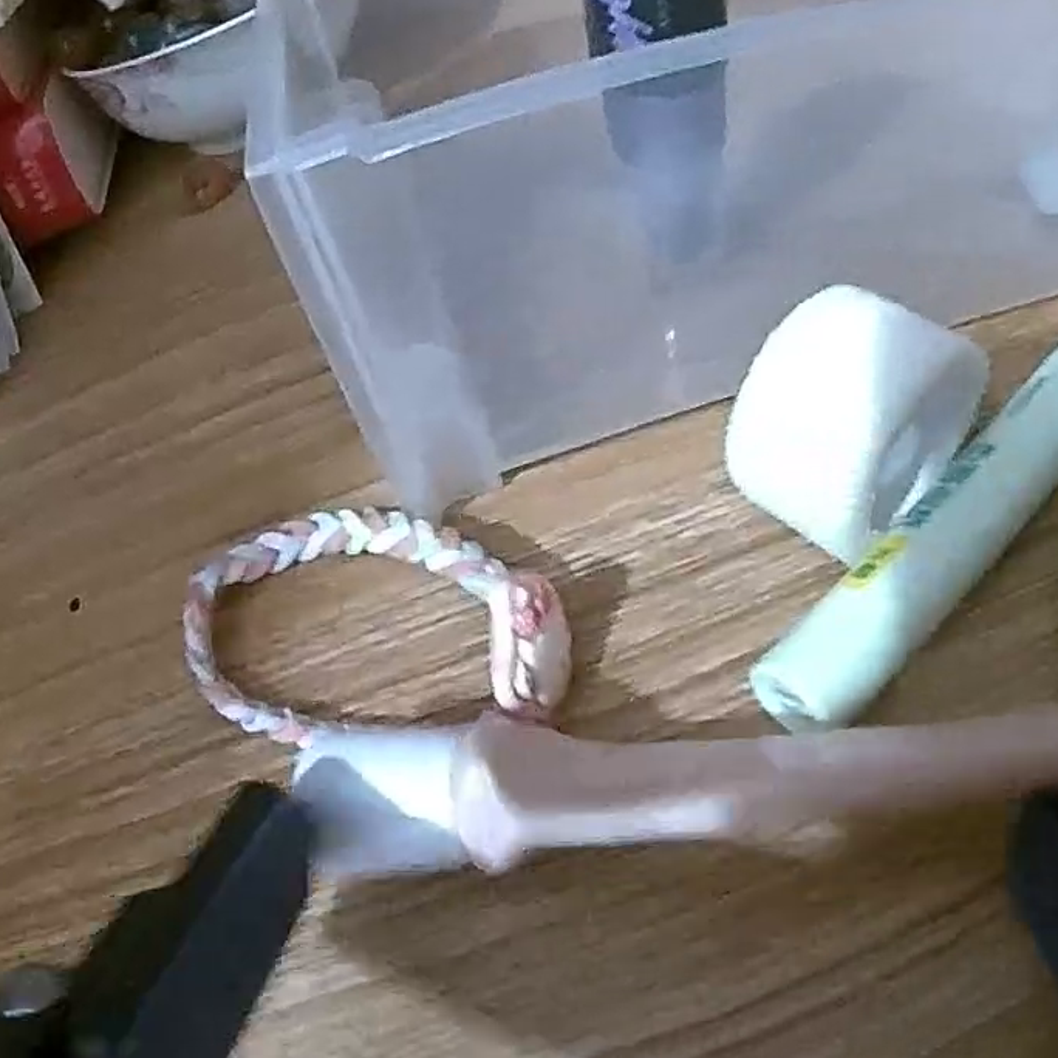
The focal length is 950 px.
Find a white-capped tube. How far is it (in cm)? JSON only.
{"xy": [911, 579], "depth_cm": 13.4}
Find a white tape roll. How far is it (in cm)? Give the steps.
Location: (860, 398)
Edges: (778, 520), (915, 314)
Span in pixels = √((915 − 778)² + (520 − 314)²) = 247 px
Real span ≈ 3.7 cm
Distance = focal length × real span ÷ span in pixels = 950 × 3.7 ÷ 247 = 14.2 cm
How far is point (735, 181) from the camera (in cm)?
13.8
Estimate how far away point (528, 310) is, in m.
0.142
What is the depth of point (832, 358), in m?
0.132
